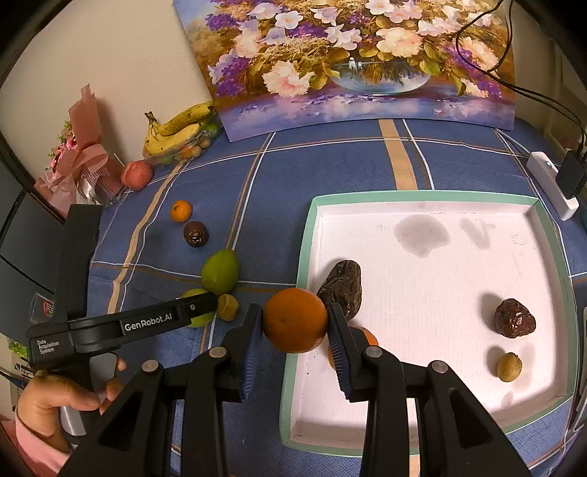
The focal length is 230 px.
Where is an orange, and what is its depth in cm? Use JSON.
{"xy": [294, 315], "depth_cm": 10.5}
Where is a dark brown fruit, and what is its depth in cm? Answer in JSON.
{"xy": [196, 236], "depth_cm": 26.2}
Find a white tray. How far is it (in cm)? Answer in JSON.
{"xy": [473, 250], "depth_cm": 17.0}
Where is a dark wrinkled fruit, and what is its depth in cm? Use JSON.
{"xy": [341, 288], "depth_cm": 16.6}
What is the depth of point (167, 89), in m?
0.368
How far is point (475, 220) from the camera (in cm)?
18.2
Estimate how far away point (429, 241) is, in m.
0.191
